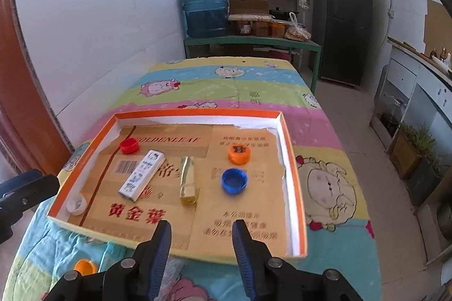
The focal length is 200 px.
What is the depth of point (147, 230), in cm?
20.9
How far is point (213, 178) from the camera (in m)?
0.246
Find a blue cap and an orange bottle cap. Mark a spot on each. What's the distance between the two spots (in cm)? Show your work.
Blue cap: pixel (234, 179), depth ≈ 23.4 cm
Orange bottle cap: pixel (239, 154), depth ≈ 25.1 cm
Difference across the image ≈ 3.4 cm
Depth difference = 25.1 - 23.4 = 1.7 cm
Straight-line distance = sqrt(difference across the image^2 + depth difference^2) = sqrt(3.4^2 + 1.7^2) = 3.8 cm
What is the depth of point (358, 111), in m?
1.271
